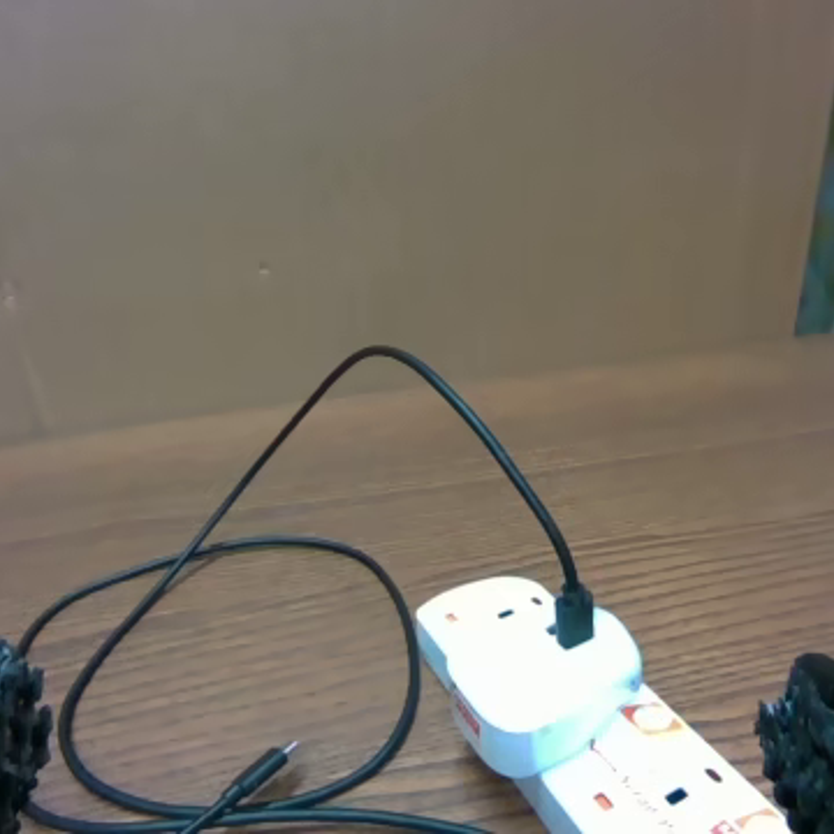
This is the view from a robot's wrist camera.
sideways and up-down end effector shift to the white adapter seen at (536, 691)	4 cm right / 13 cm down
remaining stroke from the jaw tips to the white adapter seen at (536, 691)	13 cm
